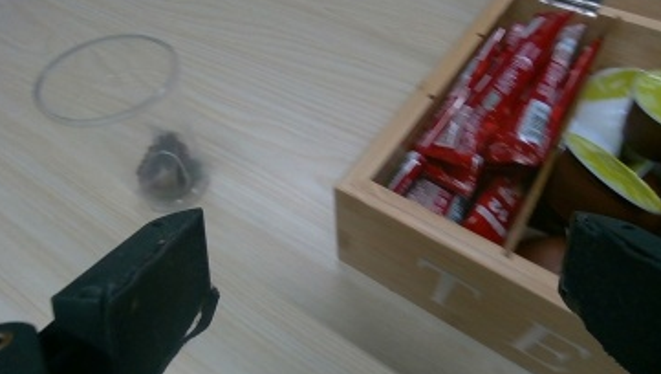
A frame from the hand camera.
Q: The spot at (x=363, y=193) and the spot at (x=19, y=70): how much farther off is the second one in cm? Answer in JSON.
A: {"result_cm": 19.0}
Q: Report the depth value at the spot at (x=473, y=299). Report lengths in cm. Answer in JSON.
A: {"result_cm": 18.3}
Q: The spot at (x=460, y=160) and the spot at (x=253, y=228): how much farther off is the second one in cm? Answer in JSON.
A: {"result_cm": 6.3}
Q: What depth does the camera see the spot at (x=447, y=112) at in cm? Answer in JSON.
A: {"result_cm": 21.8}
